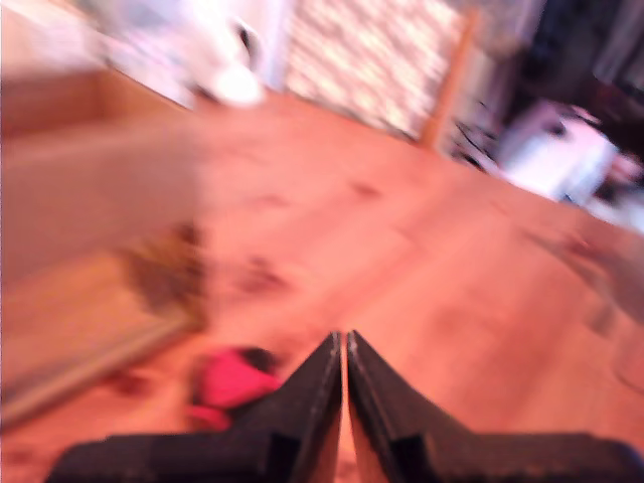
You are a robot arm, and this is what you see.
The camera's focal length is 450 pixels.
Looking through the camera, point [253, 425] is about 8 centimetres away.
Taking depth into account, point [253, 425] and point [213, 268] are 33 centimetres apart.
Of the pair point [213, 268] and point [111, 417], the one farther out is point [213, 268].
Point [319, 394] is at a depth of 9 centimetres.
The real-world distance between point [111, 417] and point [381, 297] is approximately 22 centimetres.
